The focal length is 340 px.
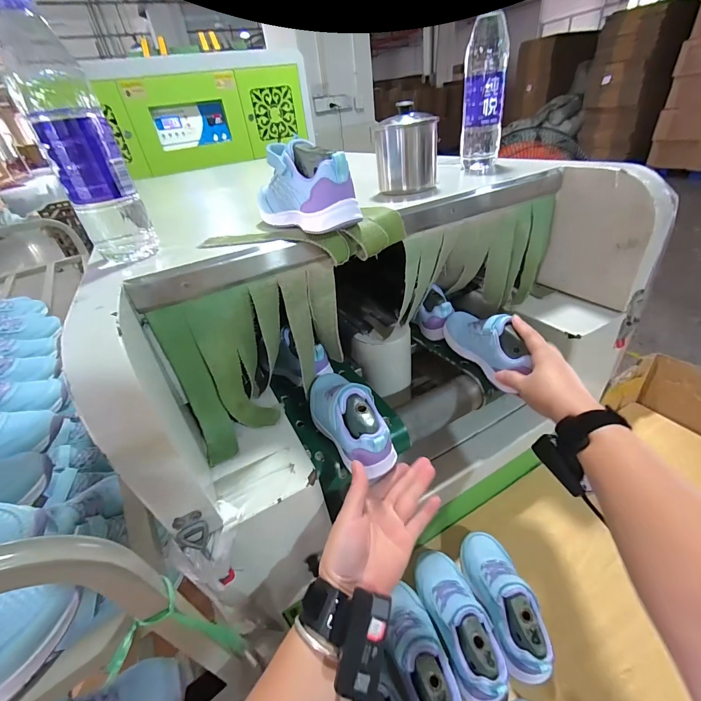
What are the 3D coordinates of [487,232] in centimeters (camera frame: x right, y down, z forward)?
(21.3, -18.3, 52.5)

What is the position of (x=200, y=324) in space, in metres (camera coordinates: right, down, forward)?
(-0.161, -0.028, 0.362)

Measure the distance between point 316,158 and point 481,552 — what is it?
1.882ft

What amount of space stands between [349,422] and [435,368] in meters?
0.34

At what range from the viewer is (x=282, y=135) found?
5.461ft

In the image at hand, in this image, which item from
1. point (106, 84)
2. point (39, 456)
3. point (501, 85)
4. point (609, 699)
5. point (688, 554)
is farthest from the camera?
point (106, 84)

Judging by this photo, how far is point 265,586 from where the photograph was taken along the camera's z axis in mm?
402

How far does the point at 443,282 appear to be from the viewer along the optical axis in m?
0.60

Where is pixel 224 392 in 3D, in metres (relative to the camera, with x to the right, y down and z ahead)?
(-0.149, 0.049, 0.401)

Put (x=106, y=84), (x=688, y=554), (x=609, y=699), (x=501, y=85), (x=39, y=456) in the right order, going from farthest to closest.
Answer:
(x=106, y=84) > (x=501, y=85) > (x=609, y=699) > (x=39, y=456) > (x=688, y=554)

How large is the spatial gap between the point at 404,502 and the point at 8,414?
17.84 inches

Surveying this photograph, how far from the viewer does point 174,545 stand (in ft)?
1.00

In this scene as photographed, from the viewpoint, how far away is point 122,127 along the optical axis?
1339 mm

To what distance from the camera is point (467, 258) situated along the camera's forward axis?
0.56 meters

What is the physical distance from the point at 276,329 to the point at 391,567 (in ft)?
0.96

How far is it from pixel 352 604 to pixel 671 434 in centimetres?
77.4

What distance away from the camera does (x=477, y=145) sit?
582 millimetres

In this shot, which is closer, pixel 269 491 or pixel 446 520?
pixel 269 491

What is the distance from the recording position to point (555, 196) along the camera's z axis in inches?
21.80

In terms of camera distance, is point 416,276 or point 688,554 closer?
point 688,554

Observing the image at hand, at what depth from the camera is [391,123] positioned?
1.512ft

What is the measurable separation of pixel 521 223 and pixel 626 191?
133 millimetres

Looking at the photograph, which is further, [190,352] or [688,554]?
[190,352]
